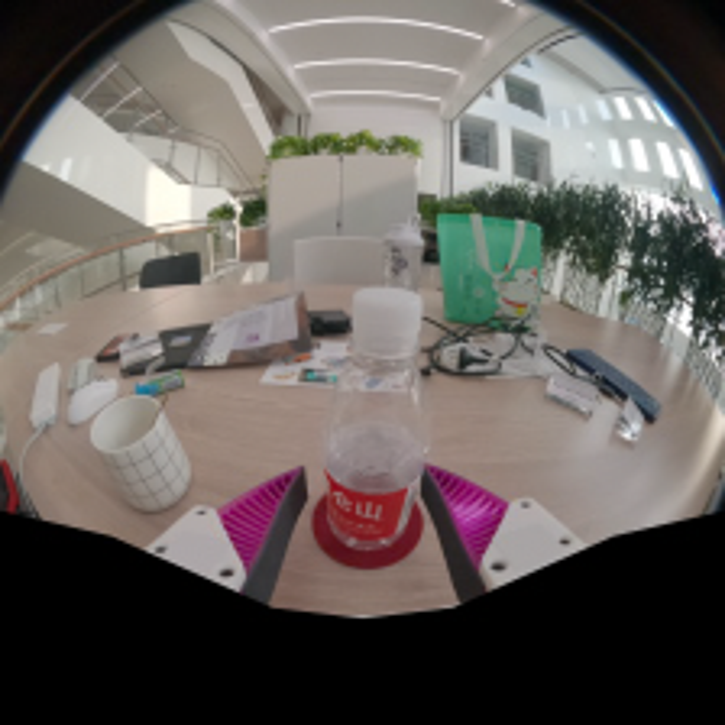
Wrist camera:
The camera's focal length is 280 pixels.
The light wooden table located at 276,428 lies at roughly 294 millimeters from the camera.
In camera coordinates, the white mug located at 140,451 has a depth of 151 millimeters.
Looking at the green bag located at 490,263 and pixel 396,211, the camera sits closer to the green bag located at 490,263.
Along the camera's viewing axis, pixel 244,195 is 4688 millimeters out.
